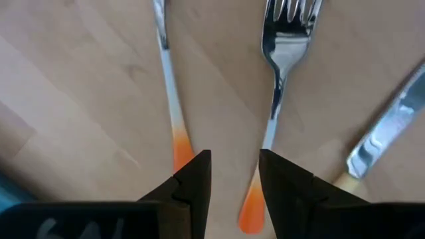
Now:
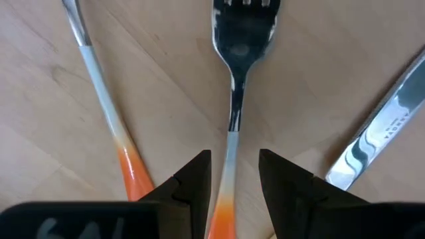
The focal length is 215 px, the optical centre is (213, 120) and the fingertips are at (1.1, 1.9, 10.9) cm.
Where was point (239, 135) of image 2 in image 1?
[277, 126]
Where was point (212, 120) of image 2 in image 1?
[256, 112]
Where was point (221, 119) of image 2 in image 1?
[263, 112]
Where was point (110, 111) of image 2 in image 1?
[173, 103]
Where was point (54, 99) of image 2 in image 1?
[127, 92]
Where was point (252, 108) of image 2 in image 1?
[289, 103]
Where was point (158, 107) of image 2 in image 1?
[212, 101]
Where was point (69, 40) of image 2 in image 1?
[149, 46]
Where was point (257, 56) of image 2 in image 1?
[296, 61]
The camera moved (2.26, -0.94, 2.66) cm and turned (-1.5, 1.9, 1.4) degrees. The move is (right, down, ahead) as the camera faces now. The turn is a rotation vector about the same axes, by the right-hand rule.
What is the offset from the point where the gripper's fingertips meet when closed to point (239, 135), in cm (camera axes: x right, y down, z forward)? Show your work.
Match in image 1: (277, 126)
Lens distortion: small
Corrected for the turn = (277, 126) rotated by (1.5, -1.9, -1.4) degrees = (269, 119)
Parallax in x = 269 − 239 = 30 px
Pixels from centre = 269 − 213 = 56 px
Depth = (focal length × move right − pixels from centre × move ahead) ÷ parallax = (215 × 2.26 − 56 × 2.66) ÷ 30 = (485.9 − 148.96) ÷ 30 = 336.94 ÷ 30 = 11.2 cm
Right of the camera = (x − centre x) × depth ÷ focal length = (239 − 213) × 11.2 ÷ 215 = 1.4 cm
Down from the camera = (y − centre y) × depth ÷ focal length = (135 − 120) × 11.2 ÷ 215 = 0.8 cm
Offset = (right, down, depth) − fingertips = (1.4, 0.8, 11.2) − (1.1, 1.9, 10.9) = (0.3, -1.1, 0.3) cm
Between the fingers? maybe
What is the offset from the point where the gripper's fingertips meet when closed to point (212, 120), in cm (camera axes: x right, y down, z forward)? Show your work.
Match in image 1: (256, 112)
Lens distortion: small
Corrected for the turn = (256, 112) rotated by (1.5, -1.9, -1.4) degrees = (248, 105)
Parallax in x = 248 − 212 = 36 px
Pixels from centre = 248 − 213 = 35 px
Depth = (focal length × move right − pixels from centre × move ahead) ÷ parallax = (215 × 2.26 − 35 × 2.66) ÷ 36 = (485.9 − 93.1) ÷ 36 = 392.8 ÷ 36 = 10.9 cm
Right of the camera = (x − centre x) × depth ÷ focal length = (212 − 213) × 10.9 ÷ 215 = -0.1 cm
Down from the camera = (y − centre y) × depth ÷ focal length = (120 − 120) × 10.9 ÷ 215 = 0.0 cm
Offset = (right, down, depth) − fingertips = (-0.1, 0.0, 10.9) − (1.1, 1.9, 10.9) = (-1.2, -1.9, 0.0) cm
Between the fingers? maybe
